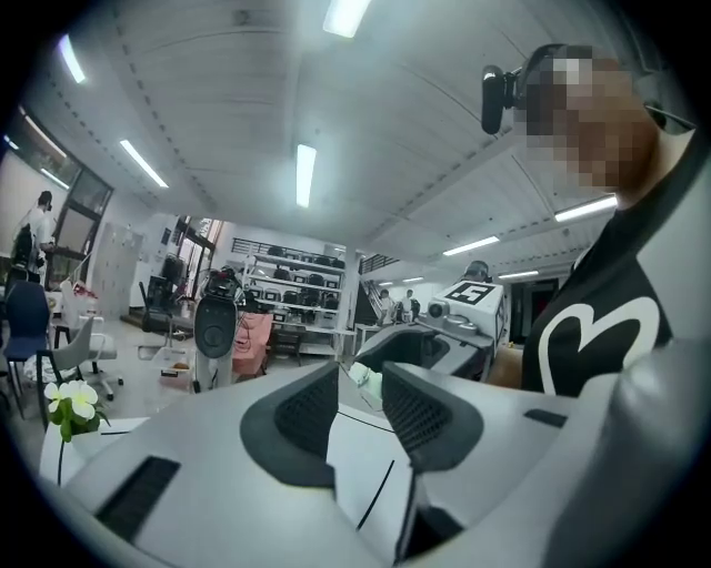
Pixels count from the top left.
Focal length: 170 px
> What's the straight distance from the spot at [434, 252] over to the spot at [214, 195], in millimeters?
5293
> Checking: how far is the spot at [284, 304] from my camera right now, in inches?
119.5
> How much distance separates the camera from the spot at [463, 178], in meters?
1.578
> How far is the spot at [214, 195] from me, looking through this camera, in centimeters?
253.8
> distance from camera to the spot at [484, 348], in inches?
5.6
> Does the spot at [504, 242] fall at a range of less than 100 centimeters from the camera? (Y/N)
N
